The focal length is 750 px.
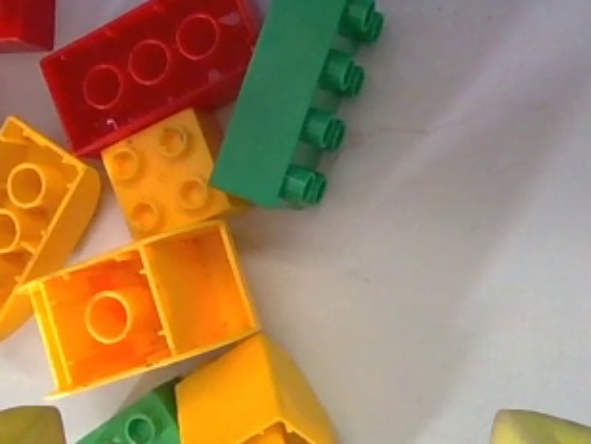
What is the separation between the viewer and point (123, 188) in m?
0.215

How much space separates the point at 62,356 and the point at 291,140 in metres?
0.081

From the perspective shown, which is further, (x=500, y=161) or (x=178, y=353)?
(x=500, y=161)

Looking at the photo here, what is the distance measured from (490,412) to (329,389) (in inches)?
1.76

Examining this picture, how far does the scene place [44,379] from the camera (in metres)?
0.243

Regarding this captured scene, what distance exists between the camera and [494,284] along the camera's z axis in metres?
0.209

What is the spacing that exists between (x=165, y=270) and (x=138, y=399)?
0.061 m

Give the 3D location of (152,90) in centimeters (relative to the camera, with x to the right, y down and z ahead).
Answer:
(-4.1, -3.8, 21.3)

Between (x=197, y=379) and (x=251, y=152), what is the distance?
0.069 metres

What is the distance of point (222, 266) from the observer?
0.207m

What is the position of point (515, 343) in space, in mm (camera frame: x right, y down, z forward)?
(59, 33, 207)

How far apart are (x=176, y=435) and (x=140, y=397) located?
28 mm

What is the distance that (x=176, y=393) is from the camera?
0.217 metres

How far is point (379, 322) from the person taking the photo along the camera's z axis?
216 millimetres

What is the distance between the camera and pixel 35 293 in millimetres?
203

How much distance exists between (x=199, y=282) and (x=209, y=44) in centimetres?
6.6

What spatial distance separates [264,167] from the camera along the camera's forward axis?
0.191 m

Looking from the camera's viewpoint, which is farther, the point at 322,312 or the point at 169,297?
the point at 322,312

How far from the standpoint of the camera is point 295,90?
189mm

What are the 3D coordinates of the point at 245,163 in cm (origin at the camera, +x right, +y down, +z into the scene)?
(-1.3, -1.5, 19.3)

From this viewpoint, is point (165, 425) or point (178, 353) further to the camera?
point (165, 425)
